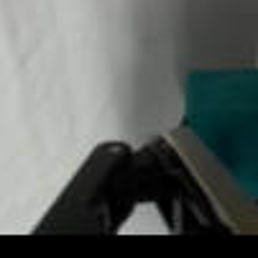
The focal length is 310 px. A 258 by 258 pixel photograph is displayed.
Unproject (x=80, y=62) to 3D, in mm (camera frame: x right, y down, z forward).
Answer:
(-36, -50, 236)

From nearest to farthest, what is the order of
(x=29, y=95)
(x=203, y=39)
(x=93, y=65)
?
(x=203, y=39)
(x=93, y=65)
(x=29, y=95)

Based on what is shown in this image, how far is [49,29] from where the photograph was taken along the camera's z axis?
0.752ft

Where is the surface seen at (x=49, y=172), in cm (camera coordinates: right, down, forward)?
(-6.5, 3.5, 28.3)

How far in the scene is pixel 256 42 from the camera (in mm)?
206

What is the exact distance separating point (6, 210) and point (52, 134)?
9.0 cm

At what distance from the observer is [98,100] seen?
24.7 centimetres

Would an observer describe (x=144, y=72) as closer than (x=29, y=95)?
Yes

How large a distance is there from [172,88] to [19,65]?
11.7 centimetres

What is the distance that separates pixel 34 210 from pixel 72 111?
104mm

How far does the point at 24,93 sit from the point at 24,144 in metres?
0.045

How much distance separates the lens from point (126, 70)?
9.16 inches

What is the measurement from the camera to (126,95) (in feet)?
0.792

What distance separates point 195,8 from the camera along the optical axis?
0.668 feet

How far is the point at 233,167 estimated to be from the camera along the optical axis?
0.128 meters

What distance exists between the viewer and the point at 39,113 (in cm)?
26.1

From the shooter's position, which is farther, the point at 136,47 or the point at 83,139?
the point at 83,139
